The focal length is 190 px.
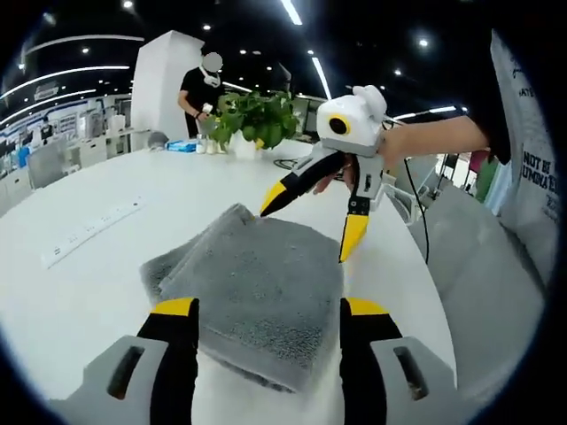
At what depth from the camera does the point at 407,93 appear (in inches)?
130.46

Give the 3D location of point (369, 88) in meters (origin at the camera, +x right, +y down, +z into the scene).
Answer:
(0.114, -0.156, 0.172)

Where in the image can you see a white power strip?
[93, 231]

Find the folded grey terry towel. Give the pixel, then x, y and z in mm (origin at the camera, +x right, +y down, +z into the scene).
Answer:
(257, 288), at (-18, 64, 155)

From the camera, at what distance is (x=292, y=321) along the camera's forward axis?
0.424 feet

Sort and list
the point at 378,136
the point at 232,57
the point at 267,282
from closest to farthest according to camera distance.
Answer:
1. the point at 267,282
2. the point at 378,136
3. the point at 232,57

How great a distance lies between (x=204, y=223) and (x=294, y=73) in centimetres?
536.1

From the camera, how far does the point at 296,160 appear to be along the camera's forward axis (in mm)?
832

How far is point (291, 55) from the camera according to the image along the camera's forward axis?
322.8 cm

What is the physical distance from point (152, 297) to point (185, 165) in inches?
20.95

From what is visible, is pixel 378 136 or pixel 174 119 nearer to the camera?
pixel 378 136

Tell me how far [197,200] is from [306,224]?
0.228 m

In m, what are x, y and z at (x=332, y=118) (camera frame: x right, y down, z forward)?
(0.064, -0.113, 0.191)

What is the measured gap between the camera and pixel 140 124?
2.341m

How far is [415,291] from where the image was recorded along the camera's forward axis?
21.4 centimetres

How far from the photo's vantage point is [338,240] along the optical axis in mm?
318

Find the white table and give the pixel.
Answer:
(106, 266)

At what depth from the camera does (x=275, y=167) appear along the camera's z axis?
664 mm

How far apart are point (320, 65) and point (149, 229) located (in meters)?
5.081

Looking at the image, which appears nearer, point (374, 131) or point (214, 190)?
point (374, 131)
